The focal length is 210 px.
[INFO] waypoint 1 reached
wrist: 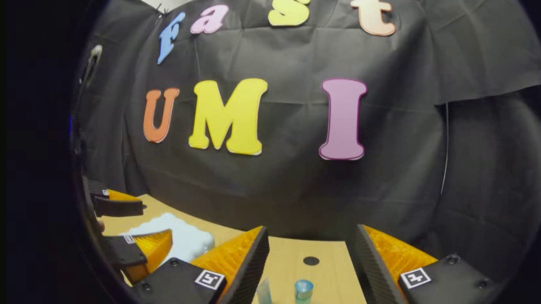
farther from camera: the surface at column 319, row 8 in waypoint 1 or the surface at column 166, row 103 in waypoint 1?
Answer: surface at column 166, row 103 in waypoint 1
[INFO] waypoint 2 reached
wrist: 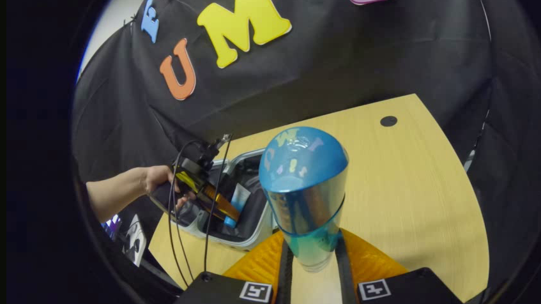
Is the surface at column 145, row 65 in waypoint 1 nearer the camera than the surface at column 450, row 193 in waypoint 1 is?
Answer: no
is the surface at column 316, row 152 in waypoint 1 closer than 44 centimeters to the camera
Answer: no
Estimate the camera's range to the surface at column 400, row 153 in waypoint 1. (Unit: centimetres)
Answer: 70.5
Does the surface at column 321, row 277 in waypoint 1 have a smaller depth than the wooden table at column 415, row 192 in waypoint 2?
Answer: no
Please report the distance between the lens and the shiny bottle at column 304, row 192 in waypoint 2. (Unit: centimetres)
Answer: 6.4
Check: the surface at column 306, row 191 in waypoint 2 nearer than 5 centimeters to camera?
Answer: no
